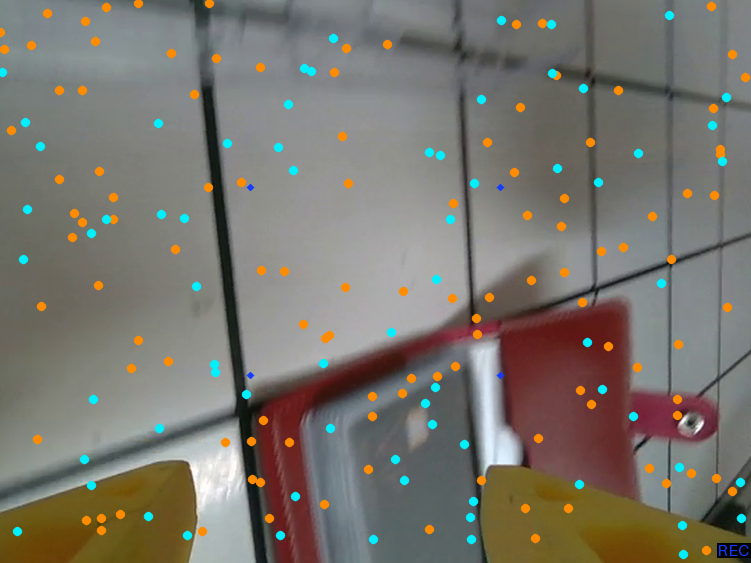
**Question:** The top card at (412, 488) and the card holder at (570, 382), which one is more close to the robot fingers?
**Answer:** the top card

